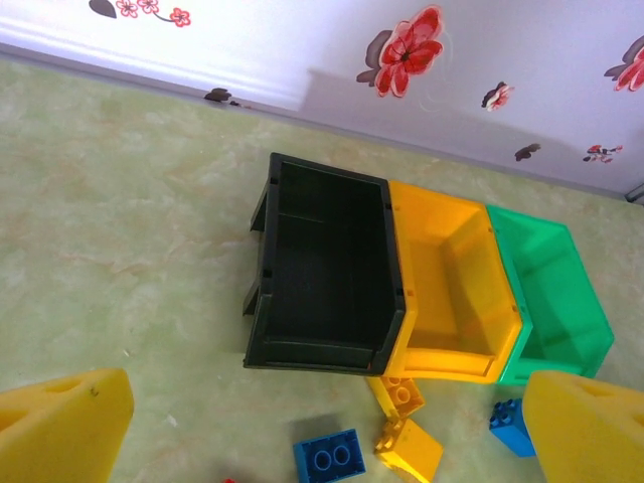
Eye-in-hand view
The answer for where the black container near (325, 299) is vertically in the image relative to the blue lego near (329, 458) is up.
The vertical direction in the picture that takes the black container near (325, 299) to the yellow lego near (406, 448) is down.
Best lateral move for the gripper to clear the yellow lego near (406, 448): left.
